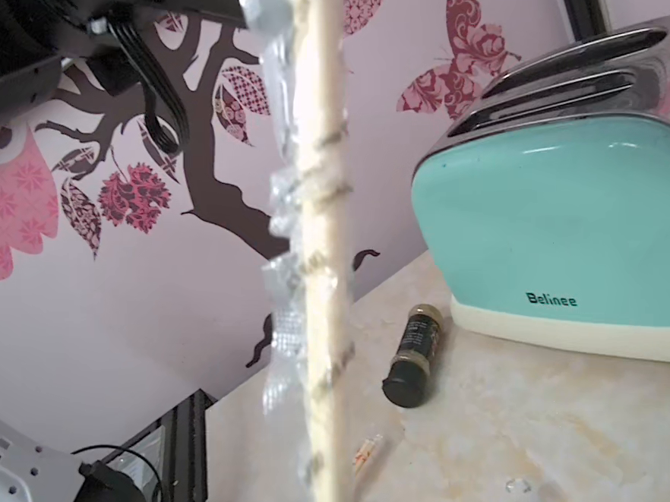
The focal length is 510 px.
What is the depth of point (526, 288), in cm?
44.3
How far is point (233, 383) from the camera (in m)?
0.79
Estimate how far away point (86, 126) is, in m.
0.61
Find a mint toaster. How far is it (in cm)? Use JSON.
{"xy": [579, 230], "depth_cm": 37.1}
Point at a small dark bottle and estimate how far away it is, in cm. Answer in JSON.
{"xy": [413, 356], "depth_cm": 51.1}
